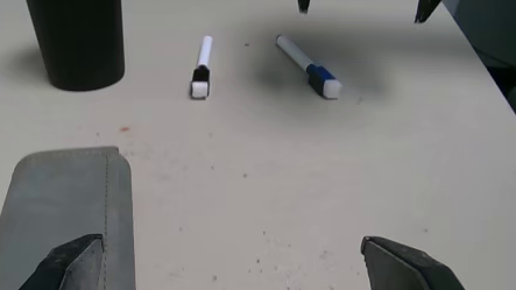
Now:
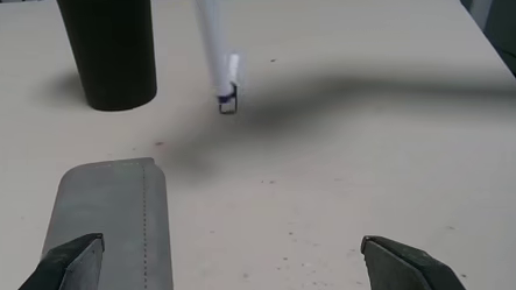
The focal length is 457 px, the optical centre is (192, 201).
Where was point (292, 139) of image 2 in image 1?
[266, 129]
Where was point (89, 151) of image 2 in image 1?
[48, 135]
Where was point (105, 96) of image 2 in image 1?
[68, 74]
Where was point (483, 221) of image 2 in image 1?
[460, 225]
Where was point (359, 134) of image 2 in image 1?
[335, 127]
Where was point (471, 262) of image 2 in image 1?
hidden
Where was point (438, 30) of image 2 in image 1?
hidden
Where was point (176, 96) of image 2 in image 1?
[145, 78]
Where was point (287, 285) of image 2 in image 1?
out of view
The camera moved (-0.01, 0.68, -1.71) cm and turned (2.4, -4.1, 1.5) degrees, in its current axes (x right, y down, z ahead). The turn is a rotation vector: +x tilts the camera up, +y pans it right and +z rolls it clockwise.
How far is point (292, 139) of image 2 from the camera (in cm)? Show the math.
In image 1: (266, 129)
Lens distortion: small
With the camera's turn undone = (266, 129) rotated by (-2.4, 4.1, -1.5) degrees = (298, 145)
Disparity in x = 298 − 292 = 6 px, too small to triangulate
Depth ≈ 30.3 cm
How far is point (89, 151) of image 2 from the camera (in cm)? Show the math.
In image 1: (48, 135)
Lens distortion: small
With the camera's turn undone = (48, 135) rotated by (-2.4, 4.1, -1.5) degrees = (82, 159)
Disparity in y = 159 − 151 = 8 px, too small to triangulate
Depth ≈ 31.4 cm
